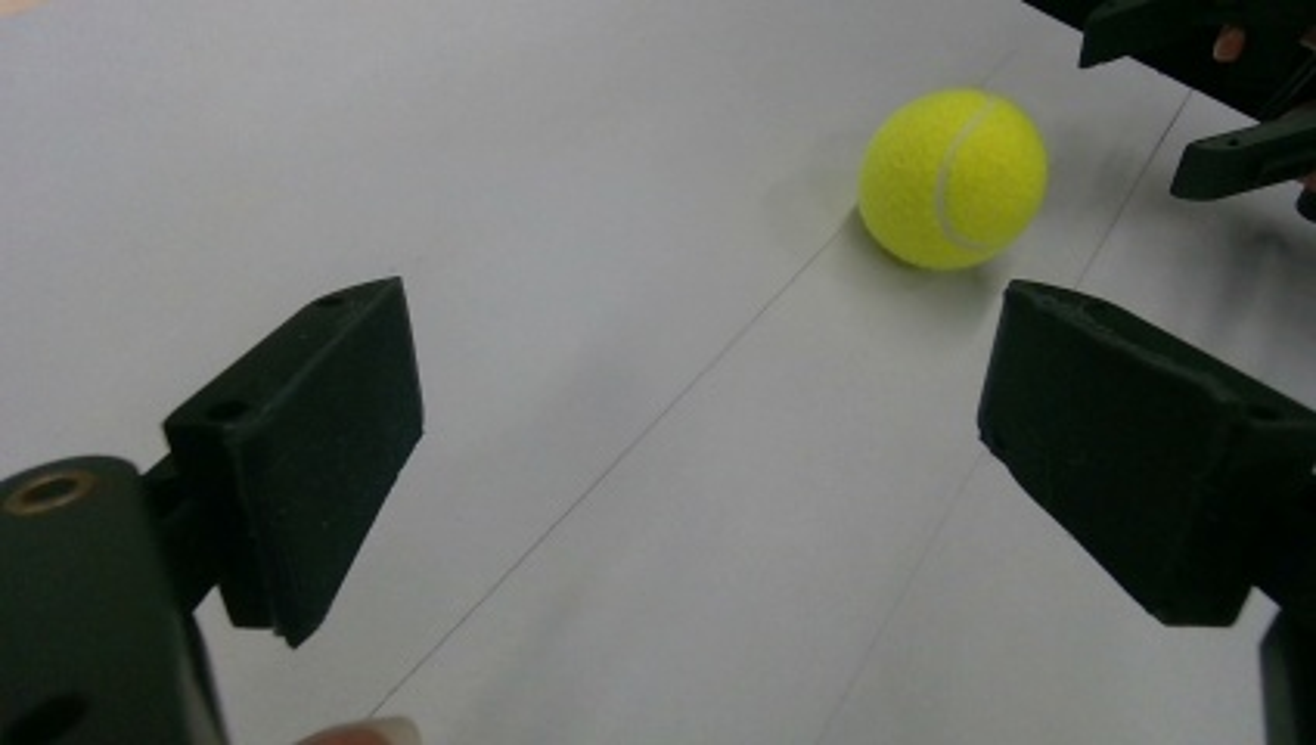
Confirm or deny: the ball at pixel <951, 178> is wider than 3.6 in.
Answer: no
